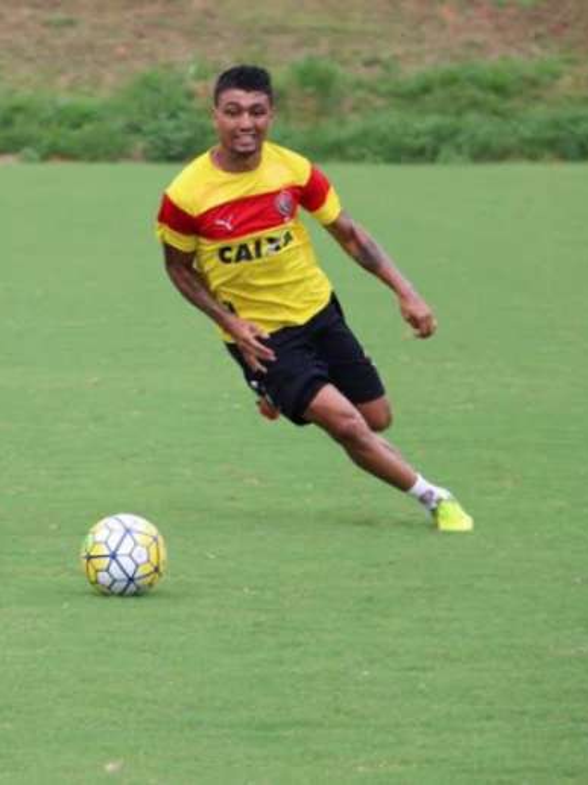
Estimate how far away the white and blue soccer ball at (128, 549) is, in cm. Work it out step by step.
Endpoints: (80, 554), (166, 554)
Real span ≈ 29.5 cm
Apparent span = 166 − 80 = 86 px
Focal length ≈ 4710 px
Distance = focal length × real span / apparent span = 4710 × 29.5 / 86 = 1615.6 cm
